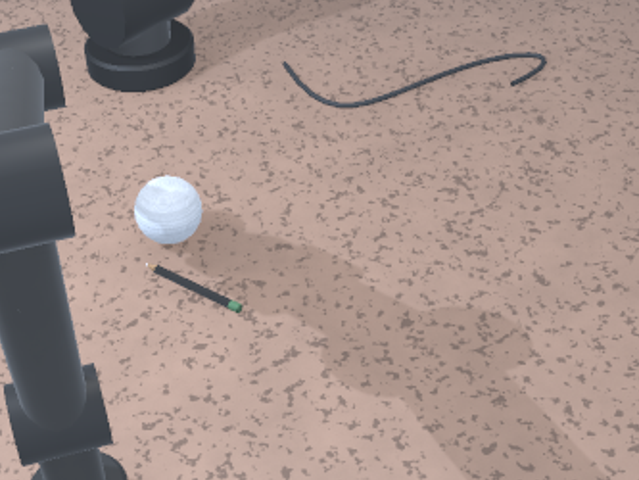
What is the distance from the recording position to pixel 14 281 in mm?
534

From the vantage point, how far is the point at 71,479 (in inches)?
28.05

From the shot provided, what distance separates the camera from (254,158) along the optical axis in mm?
1144

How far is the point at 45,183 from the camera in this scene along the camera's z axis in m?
0.490

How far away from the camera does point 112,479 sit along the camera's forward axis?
2.487ft

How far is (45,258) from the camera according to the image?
21.12 inches

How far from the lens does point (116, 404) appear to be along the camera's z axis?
0.863 meters

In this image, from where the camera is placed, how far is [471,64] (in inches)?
50.46
